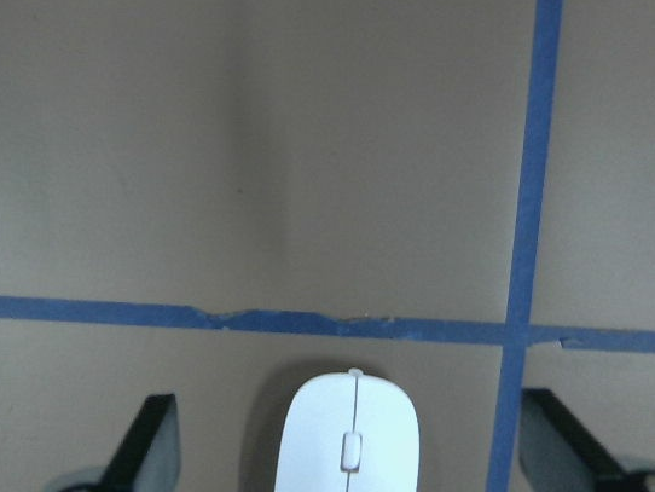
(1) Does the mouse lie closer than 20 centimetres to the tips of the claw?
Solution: Yes
